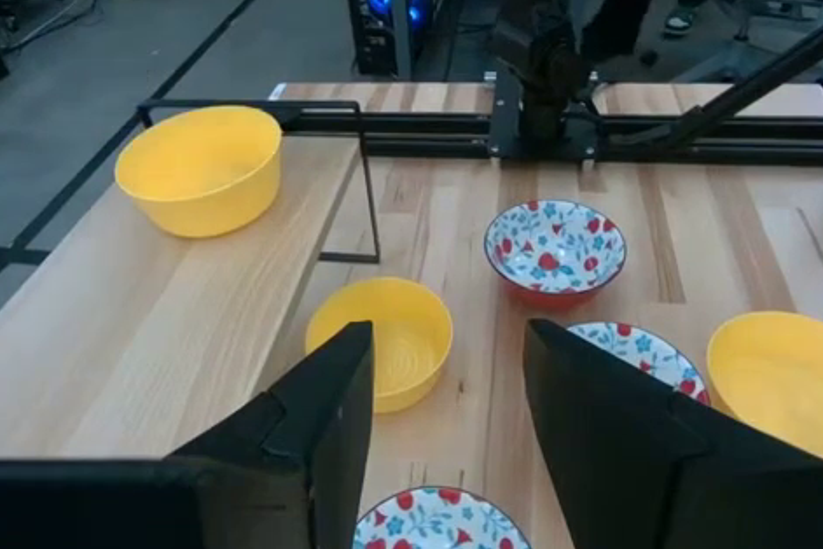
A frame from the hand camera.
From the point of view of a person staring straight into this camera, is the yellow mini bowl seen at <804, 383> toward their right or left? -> left
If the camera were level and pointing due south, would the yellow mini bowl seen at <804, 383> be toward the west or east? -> west
